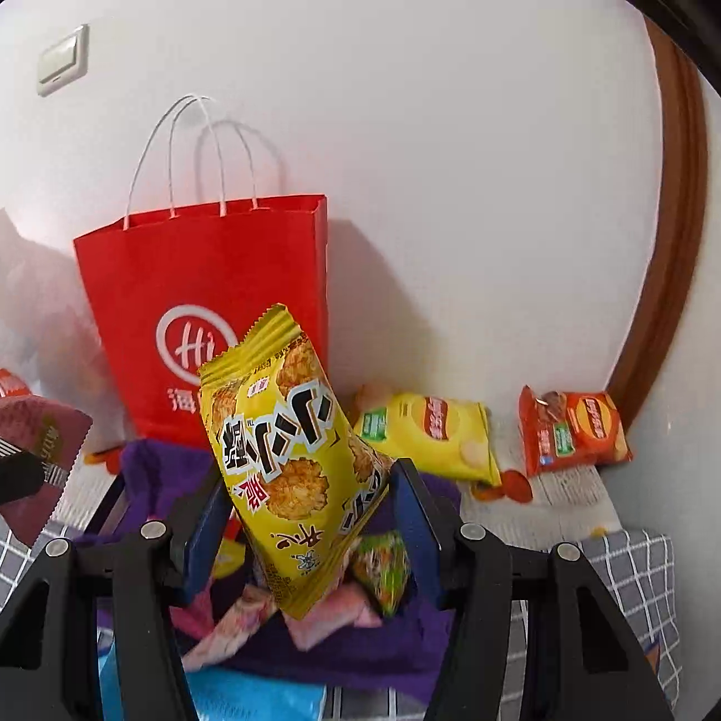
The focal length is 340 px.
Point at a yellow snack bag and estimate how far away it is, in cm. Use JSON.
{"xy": [305, 484], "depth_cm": 8.4}
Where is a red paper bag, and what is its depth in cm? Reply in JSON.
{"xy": [175, 286], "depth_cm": 26.1}
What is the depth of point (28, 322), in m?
0.264
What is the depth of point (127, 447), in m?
0.341
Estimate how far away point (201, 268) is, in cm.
24.9
